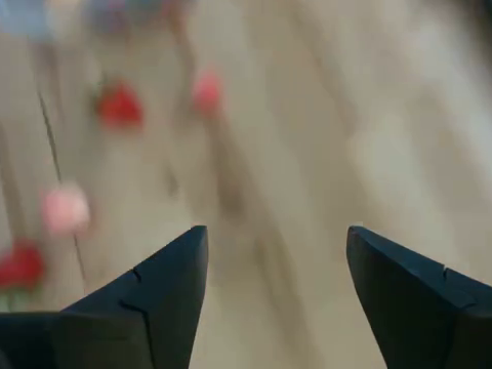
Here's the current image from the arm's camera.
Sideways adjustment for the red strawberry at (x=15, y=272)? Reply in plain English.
The arm's lateral step to align the jaws with the red strawberry at (x=15, y=272) is 19 centimeters to the left.
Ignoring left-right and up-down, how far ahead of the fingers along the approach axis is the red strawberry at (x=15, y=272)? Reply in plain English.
Looking down the gripper's axis, the fingertips are behind the red strawberry at (x=15, y=272) by 11 centimeters.
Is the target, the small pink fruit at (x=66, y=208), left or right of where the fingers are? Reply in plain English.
With respect to the fingers, the small pink fruit at (x=66, y=208) is located on the left.
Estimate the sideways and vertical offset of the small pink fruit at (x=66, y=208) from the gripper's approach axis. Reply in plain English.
The alignment correction needed for the small pink fruit at (x=66, y=208) in gripper coordinates is 16 centimeters to the left and 5 centimeters down.
